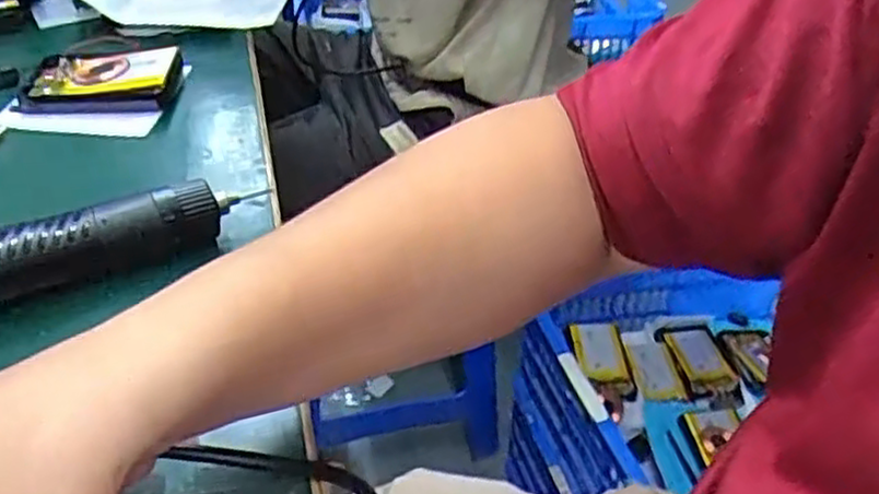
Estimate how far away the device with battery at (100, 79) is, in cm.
57.4
